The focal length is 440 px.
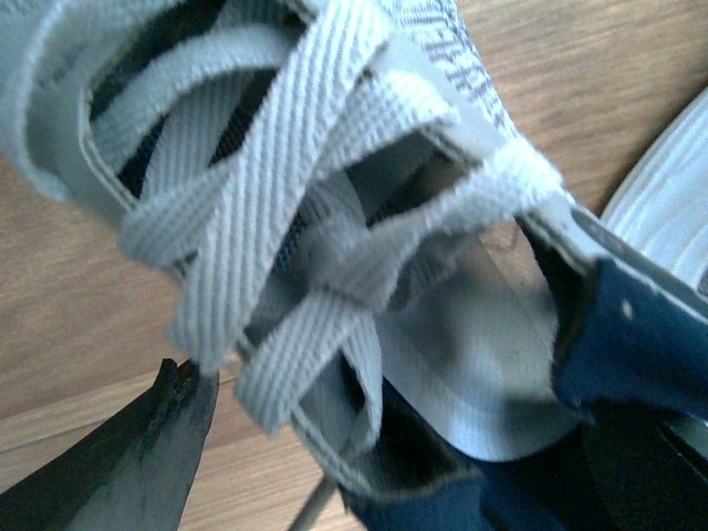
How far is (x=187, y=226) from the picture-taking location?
5.8 centimetres

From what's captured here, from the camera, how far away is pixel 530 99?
144mm

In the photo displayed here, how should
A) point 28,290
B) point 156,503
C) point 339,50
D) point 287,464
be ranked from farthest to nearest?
point 287,464, point 28,290, point 156,503, point 339,50

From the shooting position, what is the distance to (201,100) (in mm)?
60

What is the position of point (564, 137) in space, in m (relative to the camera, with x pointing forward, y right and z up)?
(0.154, 0.074, 0.047)

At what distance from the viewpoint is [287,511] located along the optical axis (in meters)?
0.24

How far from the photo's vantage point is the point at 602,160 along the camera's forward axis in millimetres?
162

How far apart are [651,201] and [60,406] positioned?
0.784 ft

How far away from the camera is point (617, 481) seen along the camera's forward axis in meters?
0.08

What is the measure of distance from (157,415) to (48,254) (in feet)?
0.32

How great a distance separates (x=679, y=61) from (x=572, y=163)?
0.149 feet

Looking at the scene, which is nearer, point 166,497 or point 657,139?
point 166,497

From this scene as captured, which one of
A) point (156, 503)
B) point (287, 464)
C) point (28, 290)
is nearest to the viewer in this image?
point (156, 503)

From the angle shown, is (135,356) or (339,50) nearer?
(339,50)

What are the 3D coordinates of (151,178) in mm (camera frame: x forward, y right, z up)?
(60, -28, 13)

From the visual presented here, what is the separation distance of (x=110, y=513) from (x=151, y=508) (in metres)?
0.01

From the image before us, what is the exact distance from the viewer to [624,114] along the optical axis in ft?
0.50

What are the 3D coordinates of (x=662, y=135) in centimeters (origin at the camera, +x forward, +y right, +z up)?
(15.8, 11.2, 4.9)

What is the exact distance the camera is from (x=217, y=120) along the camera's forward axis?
0.200 feet

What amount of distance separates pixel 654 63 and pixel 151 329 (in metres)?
0.20

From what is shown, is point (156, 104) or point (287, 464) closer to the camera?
point (156, 104)

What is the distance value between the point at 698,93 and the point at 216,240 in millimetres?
183

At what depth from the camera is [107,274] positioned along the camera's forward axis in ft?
0.49
